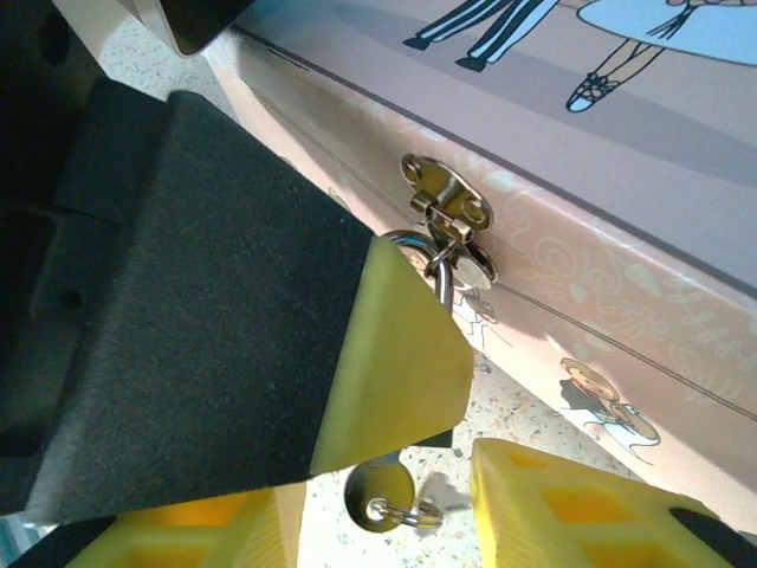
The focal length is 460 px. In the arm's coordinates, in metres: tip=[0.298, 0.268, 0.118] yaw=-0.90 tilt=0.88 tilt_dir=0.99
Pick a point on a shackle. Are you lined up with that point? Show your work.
Shackle: at (444, 284)
Spot straight below the gripper: (387, 460)
Error right in the image ≈ 0.013 m
Error up in the image ≈ 0.036 m
Image right, in the arm's axes = (cos(yaw), sin(yaw)) = (cos(-0.90), sin(-0.90)) = (0.622, -0.783)
Image up, in the arm's axes = (-sin(yaw), cos(yaw)) = (0.783, 0.622)
Move = error right × image right + error up × image up = 0.013 × (0.622, -0.783) + 0.036 × (0.783, 0.622) = (0.036, 0.012) m
Goal = tip + move = (0.298, 0.268) + (0.036, 0.012) = (0.334, 0.280) m
Length of the move = √(0.036² + 0.012²) = 0.038 m
Lined up (within 0.02 m)? 0.038 ≥ 0.02, so no
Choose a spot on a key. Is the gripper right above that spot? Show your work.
Key: at (376, 488)
Spot straight below the gripper: (387, 460)
Error right in the image ≈ -0.003 m
Error up in the image ≈ -0.005 m
Image right, in the arm's axes = (cos(yaw), sin(yaw)) = (cos(-0.90), sin(-0.90)) = (0.622, -0.783)
Image up, in the arm's axes = (-sin(yaw), cos(yaw)) = (0.783, 0.622)
Move = error right × image right + error up × image up = -0.003 × (0.622, -0.783) + (-0.005) × (0.783, 0.622) = (-0.006, -0.001) m
Goal = tip + move = (0.298, 0.268) + (-0.006, -0.001) = (0.292, 0.267) m
Length of the move = √((-0.006)² + (-0.001)²) = 0.006 m
Lined up (within 0.02 m)? 0.006 < 0.02, so yes
